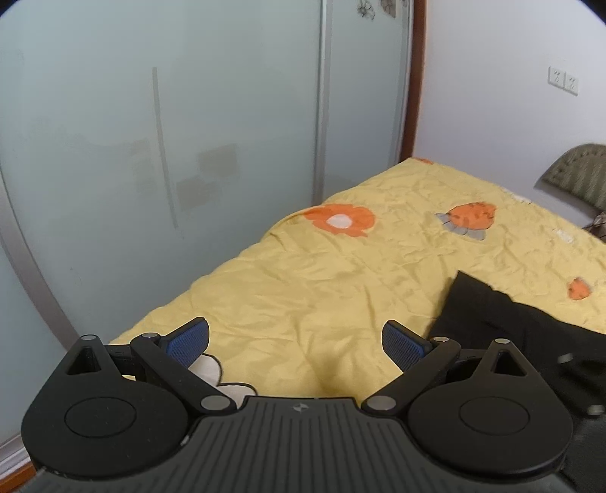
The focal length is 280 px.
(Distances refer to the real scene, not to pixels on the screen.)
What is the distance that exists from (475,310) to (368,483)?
0.912 ft

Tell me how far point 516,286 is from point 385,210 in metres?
0.230

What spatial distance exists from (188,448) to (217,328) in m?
0.211

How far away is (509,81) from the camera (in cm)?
84.2

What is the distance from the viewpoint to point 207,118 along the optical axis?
18.32 inches

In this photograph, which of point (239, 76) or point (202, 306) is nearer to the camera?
point (202, 306)

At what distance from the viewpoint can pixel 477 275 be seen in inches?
12.41

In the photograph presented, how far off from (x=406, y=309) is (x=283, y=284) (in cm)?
12.9

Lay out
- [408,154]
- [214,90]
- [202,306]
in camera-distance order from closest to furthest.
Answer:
[202,306]
[214,90]
[408,154]

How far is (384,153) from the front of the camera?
117.4cm

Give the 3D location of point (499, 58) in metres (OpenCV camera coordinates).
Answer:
(0.910, -0.902, 0.814)

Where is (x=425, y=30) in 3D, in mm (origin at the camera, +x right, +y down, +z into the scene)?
(607, -1092, 950)

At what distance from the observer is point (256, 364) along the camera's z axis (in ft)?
0.712

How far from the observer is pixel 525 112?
2.840 ft

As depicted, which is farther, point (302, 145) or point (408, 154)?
point (408, 154)

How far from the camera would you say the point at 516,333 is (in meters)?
0.227

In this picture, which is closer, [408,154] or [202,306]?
[202,306]

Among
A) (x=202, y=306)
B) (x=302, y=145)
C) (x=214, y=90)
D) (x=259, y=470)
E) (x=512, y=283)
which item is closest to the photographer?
(x=259, y=470)

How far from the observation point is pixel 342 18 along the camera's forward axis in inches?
23.79

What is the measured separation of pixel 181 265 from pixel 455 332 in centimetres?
51.4

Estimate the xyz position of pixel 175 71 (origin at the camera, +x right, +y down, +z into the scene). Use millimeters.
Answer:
(-210, -309, 371)

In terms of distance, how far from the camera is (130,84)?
32.2 centimetres

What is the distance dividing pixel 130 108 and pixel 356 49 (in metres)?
0.720
